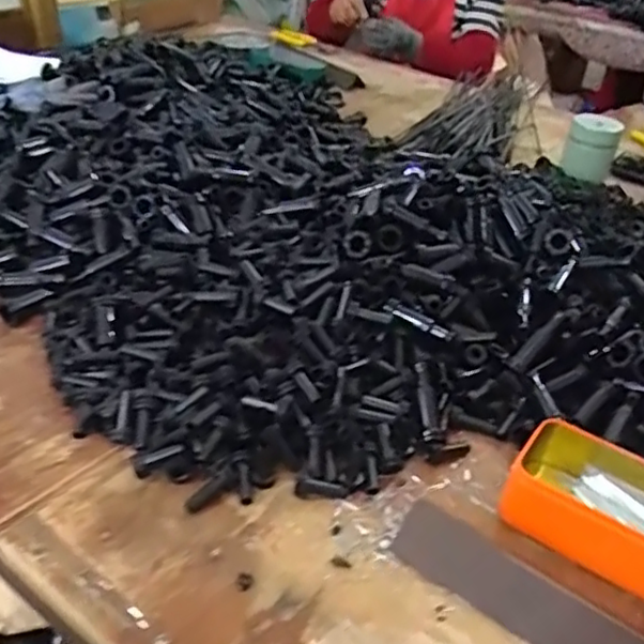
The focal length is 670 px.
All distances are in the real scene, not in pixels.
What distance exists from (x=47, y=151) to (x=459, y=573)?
2.205 ft

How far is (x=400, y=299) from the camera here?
1.948ft

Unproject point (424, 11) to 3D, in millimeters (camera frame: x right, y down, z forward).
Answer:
(239, -728, 1579)

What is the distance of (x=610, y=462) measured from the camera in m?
0.49

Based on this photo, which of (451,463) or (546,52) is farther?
(546,52)

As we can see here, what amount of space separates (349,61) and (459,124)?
37.1 cm

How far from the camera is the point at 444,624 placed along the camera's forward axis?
1.352 ft

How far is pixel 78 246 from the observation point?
0.66m

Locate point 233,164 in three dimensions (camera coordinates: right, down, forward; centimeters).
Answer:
(-9.7, -17.3, 73.9)

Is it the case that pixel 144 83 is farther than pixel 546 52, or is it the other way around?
pixel 546 52

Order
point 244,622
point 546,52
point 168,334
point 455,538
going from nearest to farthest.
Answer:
point 244,622
point 455,538
point 168,334
point 546,52

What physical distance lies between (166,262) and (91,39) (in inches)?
32.74

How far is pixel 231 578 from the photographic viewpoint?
426mm

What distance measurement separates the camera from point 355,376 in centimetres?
54.6

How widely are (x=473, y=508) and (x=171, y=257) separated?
339 millimetres

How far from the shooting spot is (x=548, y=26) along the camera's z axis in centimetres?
204.8

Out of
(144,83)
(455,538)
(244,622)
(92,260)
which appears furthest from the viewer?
(144,83)

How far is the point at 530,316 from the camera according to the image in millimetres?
594

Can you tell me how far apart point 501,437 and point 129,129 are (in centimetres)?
55.5

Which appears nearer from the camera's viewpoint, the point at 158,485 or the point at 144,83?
the point at 158,485

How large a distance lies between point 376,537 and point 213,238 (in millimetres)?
318

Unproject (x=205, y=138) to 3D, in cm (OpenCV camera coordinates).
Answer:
(-13.5, -21.4, 78.6)

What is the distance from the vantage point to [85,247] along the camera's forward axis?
0.66m
